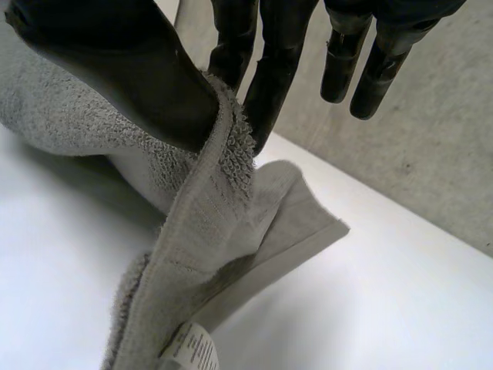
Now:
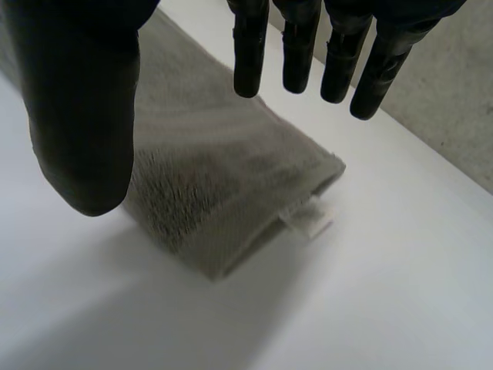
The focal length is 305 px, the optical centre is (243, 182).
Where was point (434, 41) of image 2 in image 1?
[453, 148]
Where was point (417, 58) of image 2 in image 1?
[439, 163]
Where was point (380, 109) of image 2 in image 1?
[413, 214]
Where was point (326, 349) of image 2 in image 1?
out of view
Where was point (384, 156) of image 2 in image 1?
[439, 278]
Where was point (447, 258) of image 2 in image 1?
out of view
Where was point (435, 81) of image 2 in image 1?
[464, 184]
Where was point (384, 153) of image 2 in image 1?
[438, 274]
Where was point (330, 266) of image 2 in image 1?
out of view
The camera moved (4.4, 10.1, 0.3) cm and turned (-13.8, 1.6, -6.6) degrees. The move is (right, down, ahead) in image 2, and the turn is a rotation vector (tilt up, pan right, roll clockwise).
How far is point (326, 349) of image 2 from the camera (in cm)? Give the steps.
Match in image 1: out of view, so can't triangulate
Depth ≈ 26.2 cm
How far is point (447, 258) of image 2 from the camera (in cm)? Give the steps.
Match in image 1: out of view, so can't triangulate
Depth ≈ 38.5 cm
